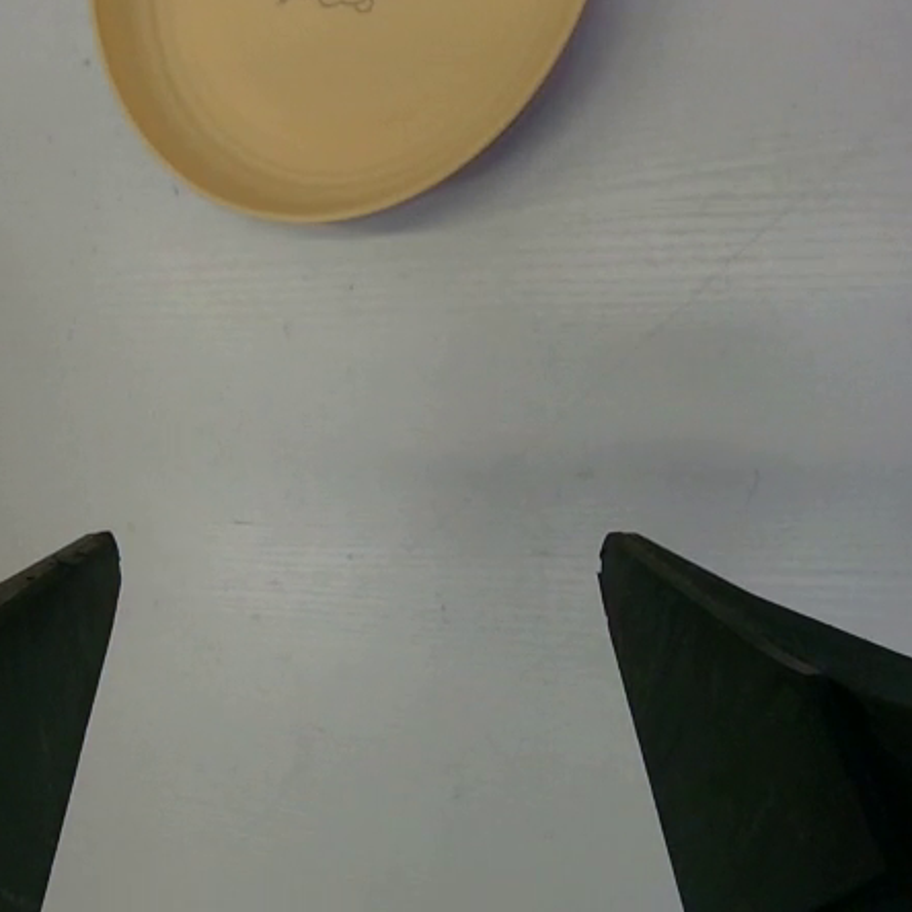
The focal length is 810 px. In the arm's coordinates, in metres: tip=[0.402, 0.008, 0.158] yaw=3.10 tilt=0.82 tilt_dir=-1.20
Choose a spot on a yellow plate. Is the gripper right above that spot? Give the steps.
Yellow plate: pixel (317, 74)
Spot straight below the gripper: (535, 446)
Gap right in the picture ≈ -0.080 m
Gap up in the picture ≈ 0.139 m
Picture right, in the arm's axes = (cos(yaw), sin(yaw)) = (cos(3.10), sin(3.10)) = (-0.999, 0.042)
Picture up, in the arm's axes = (-sin(yaw), cos(yaw)) = (-0.042, -0.999)
Move = gap right × picture right + gap up × picture up = -0.080 × (-0.999, 0.042) + 0.139 × (-0.042, -0.999) = (0.074, -0.142) m
Goal = tip + move = (0.402, 0.008) + (0.074, -0.142) = (0.476, -0.134) m
Length of the move = √(0.074² + (-0.142)²) = 0.160 m
Lined up (within 0.02 m)? 0.160 ≥ 0.02, so no
